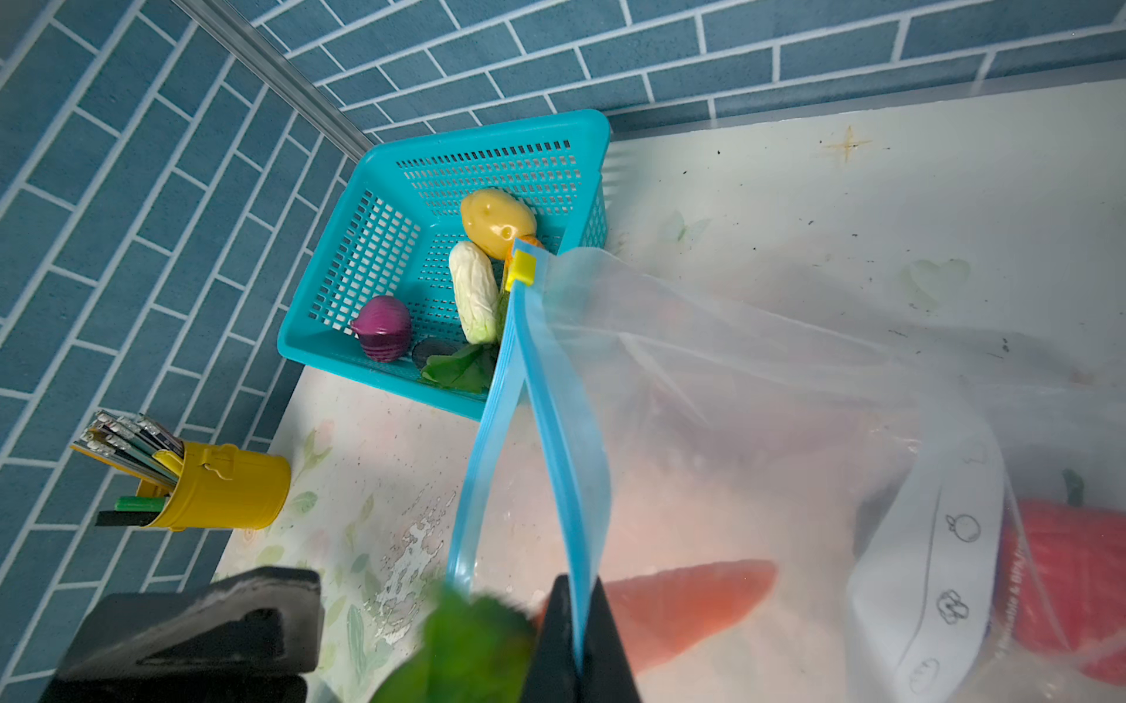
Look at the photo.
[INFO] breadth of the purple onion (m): 0.06
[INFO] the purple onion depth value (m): 0.46
